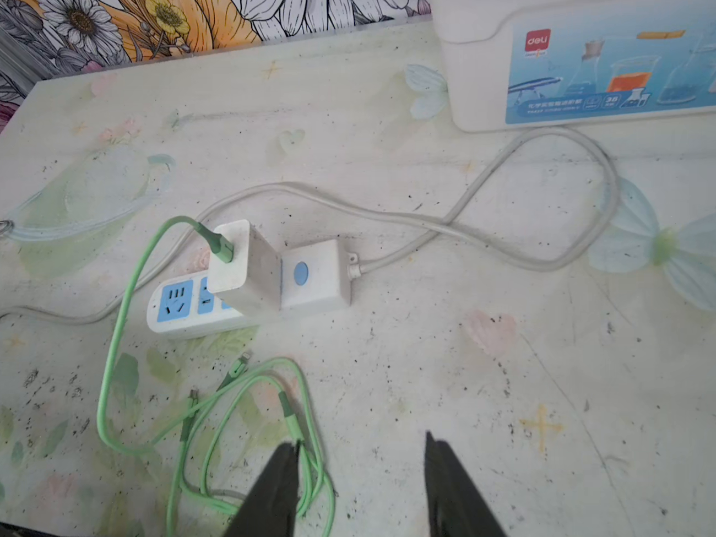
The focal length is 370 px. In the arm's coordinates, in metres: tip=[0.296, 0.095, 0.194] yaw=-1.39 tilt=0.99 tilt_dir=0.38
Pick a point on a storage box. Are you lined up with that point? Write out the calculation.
Storage box: at (608, 9)
Where the gripper would land if lowered vertically: (440, 461)
Offset right in the image ≈ 0.141 m
Offset up in the image ≈ 0.241 m
Image right, in the arm's axes = (cos(yaw), sin(yaw)) = (cos(-1.39), sin(-1.39)) = (0.180, -0.984)
Image up, in the arm's axes = (-sin(yaw), cos(yaw)) = (0.984, 0.180)
Move = offset right × image right + offset up × image up = 0.141 × (0.180, -0.984) + 0.241 × (0.984, 0.180) = (0.263, -0.095) m
New position = tip + move = (0.296, 0.095) + (0.263, -0.095) = (0.559, 0.000) m
Distance to move = √(0.263² + (-0.095)²) = 0.280 m
Lined up (within 0.02 m)? 0.280 ≥ 0.02, so no
